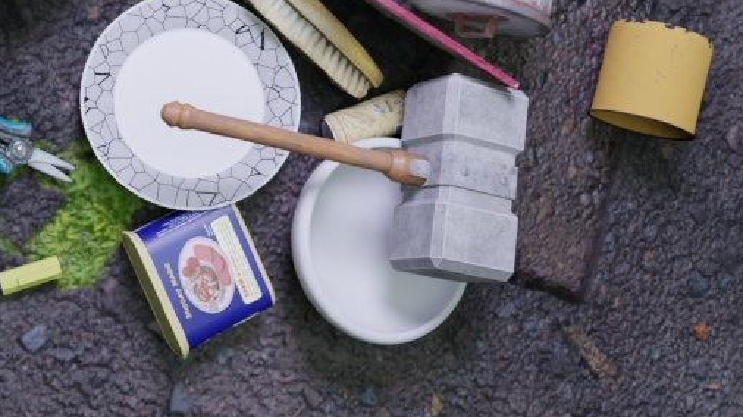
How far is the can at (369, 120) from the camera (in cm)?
121.2
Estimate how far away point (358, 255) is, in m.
1.153
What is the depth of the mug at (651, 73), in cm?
128.4
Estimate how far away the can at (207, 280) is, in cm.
114.8
